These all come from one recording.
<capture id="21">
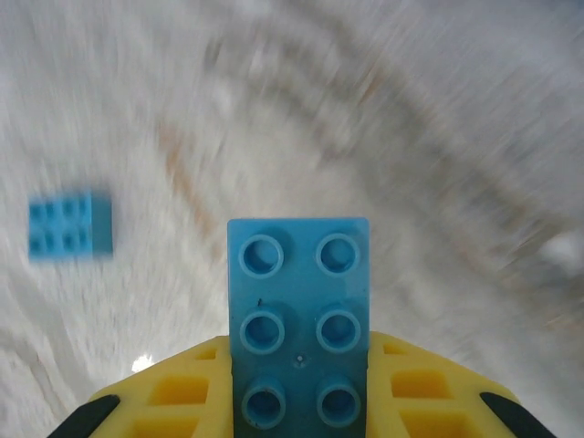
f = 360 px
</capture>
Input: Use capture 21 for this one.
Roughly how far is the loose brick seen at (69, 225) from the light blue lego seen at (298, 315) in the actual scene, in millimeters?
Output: 146 mm.
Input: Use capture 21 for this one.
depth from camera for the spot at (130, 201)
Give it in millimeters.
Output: 193 mm.
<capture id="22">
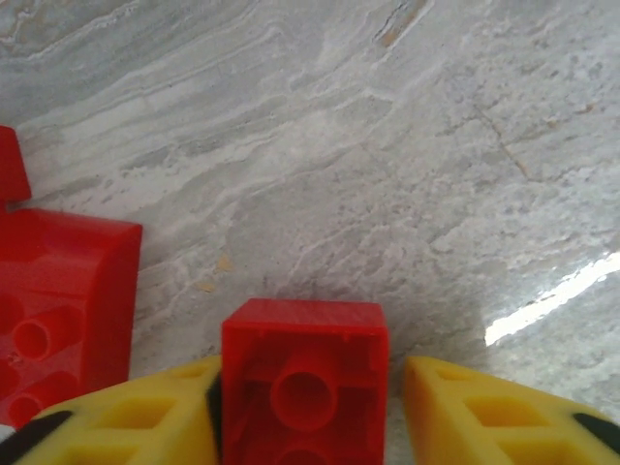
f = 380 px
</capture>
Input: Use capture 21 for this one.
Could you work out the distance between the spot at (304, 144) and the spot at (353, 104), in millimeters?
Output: 36 mm.
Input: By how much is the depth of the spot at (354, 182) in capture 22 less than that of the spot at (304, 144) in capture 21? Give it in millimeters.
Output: 104 mm.
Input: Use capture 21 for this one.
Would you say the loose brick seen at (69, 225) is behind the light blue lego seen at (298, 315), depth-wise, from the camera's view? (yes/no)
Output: Yes.
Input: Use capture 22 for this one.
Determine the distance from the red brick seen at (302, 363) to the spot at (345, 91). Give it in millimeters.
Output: 62 mm.
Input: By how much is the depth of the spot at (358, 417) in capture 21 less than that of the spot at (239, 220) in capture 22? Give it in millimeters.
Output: 32 mm.
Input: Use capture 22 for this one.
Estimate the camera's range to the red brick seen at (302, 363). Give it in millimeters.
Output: 71 mm.
